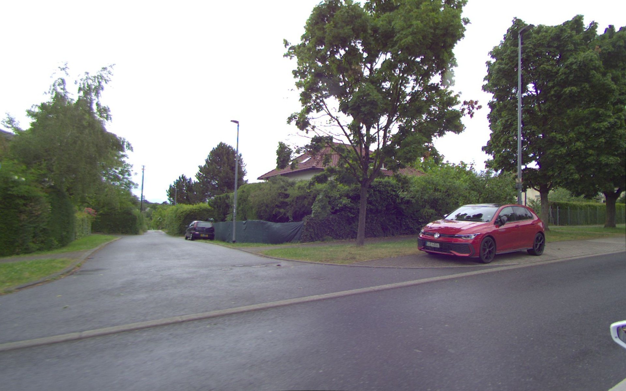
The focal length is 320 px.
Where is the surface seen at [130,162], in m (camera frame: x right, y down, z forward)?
(-23.26, -4.25, 40.34)

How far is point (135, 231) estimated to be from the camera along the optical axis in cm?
3638

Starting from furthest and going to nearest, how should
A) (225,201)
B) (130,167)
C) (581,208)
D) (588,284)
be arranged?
(130,167) > (581,208) > (225,201) > (588,284)

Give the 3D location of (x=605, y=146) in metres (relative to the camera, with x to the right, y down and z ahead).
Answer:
(14.40, -2.44, 15.94)

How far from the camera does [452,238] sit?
306 inches

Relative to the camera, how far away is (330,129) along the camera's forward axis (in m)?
10.5

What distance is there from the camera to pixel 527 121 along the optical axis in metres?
16.0

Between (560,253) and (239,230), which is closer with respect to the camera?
(560,253)

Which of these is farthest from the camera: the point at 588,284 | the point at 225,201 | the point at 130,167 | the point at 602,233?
the point at 130,167

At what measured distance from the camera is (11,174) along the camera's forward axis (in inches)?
449

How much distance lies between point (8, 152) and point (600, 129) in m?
25.9

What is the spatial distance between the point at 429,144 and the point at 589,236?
1021 centimetres

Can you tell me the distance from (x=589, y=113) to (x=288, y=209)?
48.9ft

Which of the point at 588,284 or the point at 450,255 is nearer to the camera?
the point at 588,284

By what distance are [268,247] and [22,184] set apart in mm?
9307

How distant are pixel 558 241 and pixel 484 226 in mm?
6359

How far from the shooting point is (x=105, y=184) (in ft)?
48.6

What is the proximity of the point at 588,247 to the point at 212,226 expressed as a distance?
67.8 feet

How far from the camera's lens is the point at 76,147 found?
14.0 m

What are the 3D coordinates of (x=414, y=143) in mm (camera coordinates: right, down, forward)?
(2633, -1387, 8508)

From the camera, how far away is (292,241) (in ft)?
46.8

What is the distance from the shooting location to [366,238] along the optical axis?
1409 centimetres

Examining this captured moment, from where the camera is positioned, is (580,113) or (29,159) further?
(580,113)
